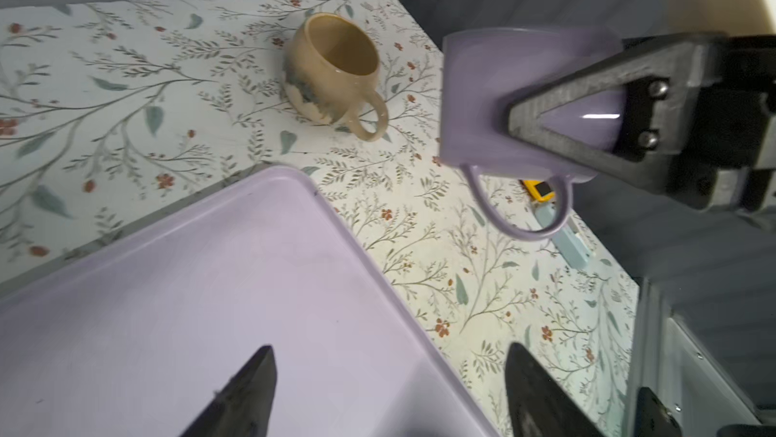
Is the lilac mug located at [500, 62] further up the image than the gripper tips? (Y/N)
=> Y.
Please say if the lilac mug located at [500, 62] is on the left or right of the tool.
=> Right, that's it.
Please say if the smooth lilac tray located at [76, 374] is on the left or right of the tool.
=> Left, that's it.
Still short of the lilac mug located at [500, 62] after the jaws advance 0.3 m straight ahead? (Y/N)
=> N
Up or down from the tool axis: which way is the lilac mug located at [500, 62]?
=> Go up.
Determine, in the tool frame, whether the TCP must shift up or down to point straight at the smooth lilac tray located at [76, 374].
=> You'd move down.
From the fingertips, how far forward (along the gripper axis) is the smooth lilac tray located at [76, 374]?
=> 2.6 in or so.
